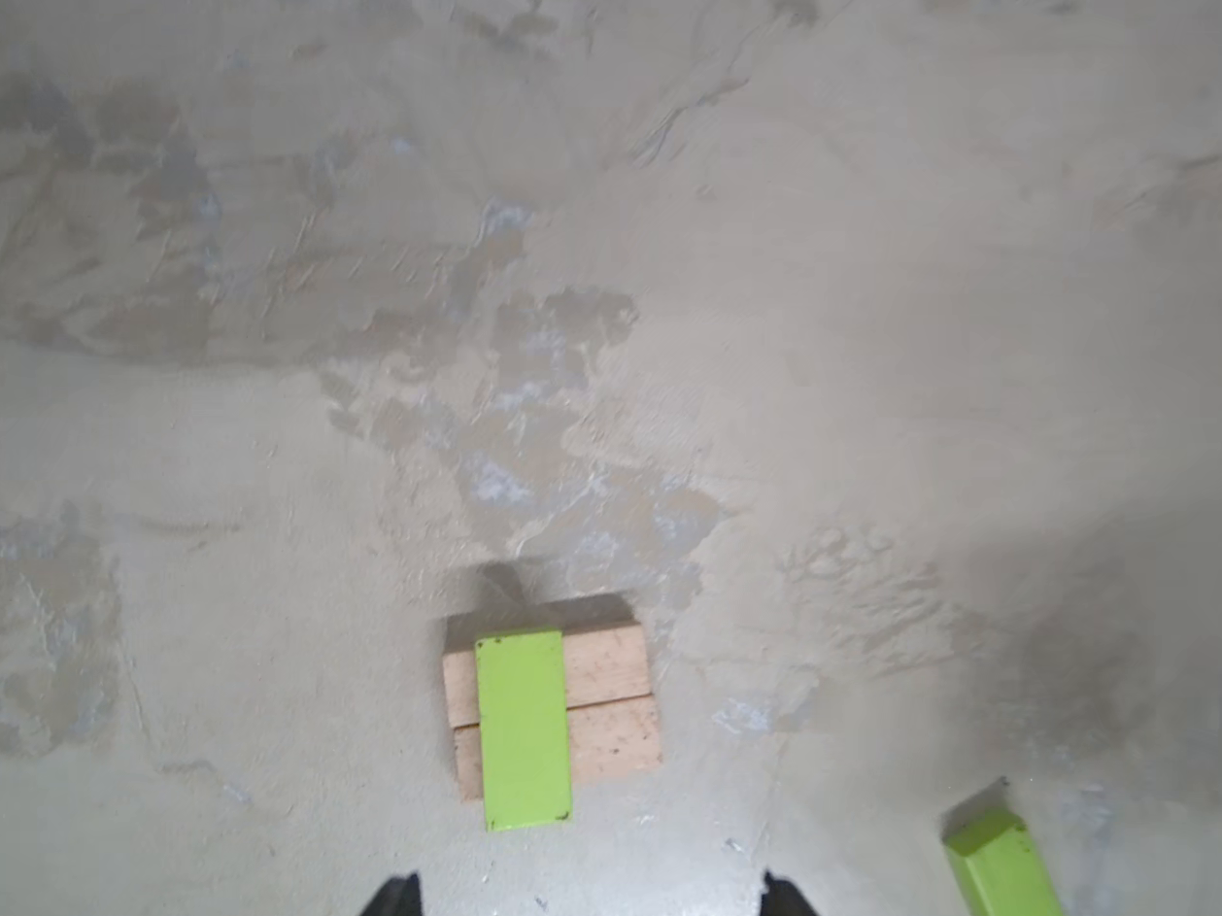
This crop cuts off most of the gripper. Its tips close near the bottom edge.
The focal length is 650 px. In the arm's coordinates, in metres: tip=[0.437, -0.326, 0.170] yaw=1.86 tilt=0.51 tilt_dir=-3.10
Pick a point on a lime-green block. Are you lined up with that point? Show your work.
Lime-green block: at (993, 853)
Spot straight below the gripper: (532, 652)
Offset right in the picture ≈ 0.185 m
Offset up in the picture ≈ -0.083 m
Picture right, in the arm's axes = (cos(yaw), sin(yaw)) = (cos(1.86), sin(1.86)) = (-0.285, 0.958)
Picture up, in the arm's axes = (-sin(yaw), cos(yaw)) = (-0.958, -0.285)
Move = offset right * picture right + offset up * picture up = 0.185 * (-0.285, 0.958) + (-0.083) * (-0.958, -0.285) = (0.027, 0.201) m
Goal = tip + move = (0.437, -0.326) + (0.027, 0.201) = (0.464, -0.125) m
Distance to move = sqrt(0.027^2 + 0.201^2) = 0.203 m
Lined up (within 0.02 m)? 0.203 >= 0.02, so no
